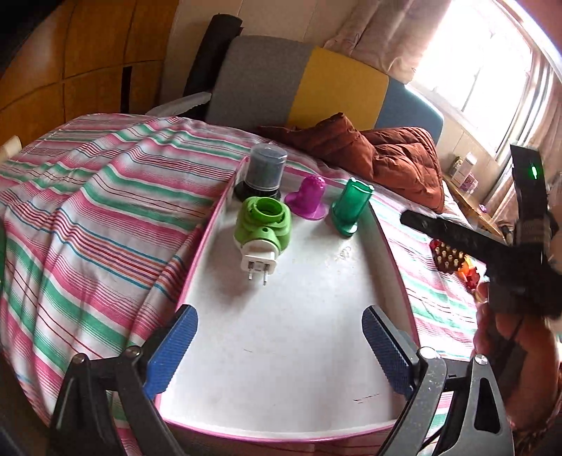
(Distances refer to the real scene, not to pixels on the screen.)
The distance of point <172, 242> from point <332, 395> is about 19 centimetres.
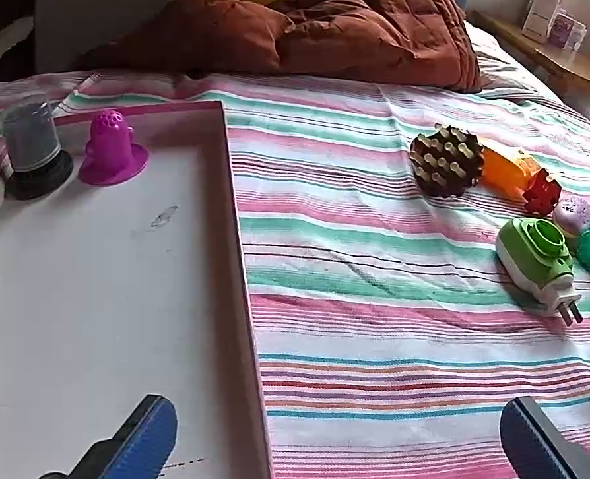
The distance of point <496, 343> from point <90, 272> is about 25 centimetres.
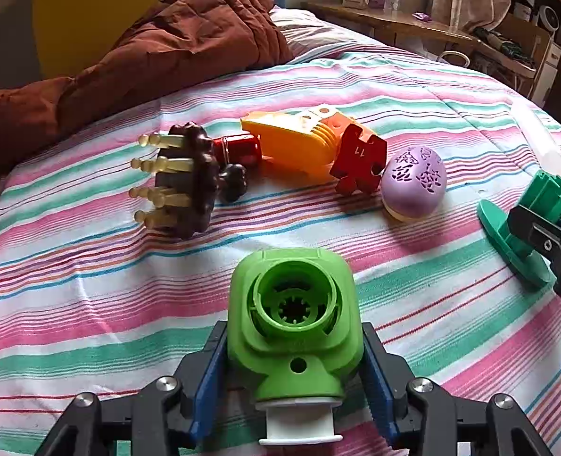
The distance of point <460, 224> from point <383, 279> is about 8 centimetres.
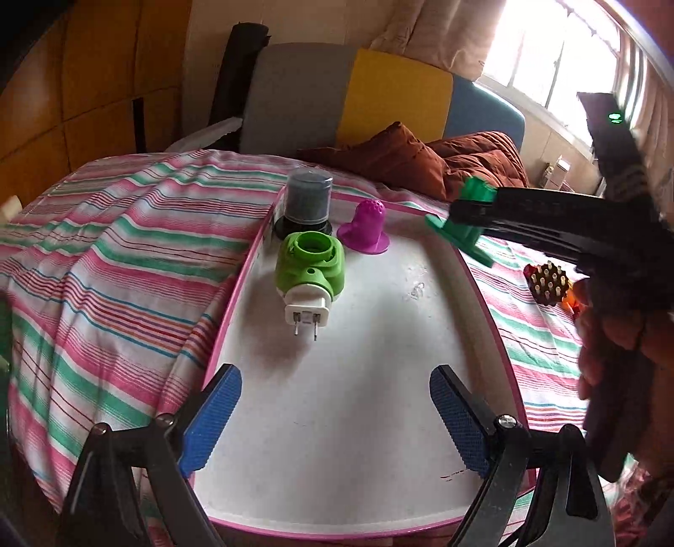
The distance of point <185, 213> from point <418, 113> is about 88 centimetres.
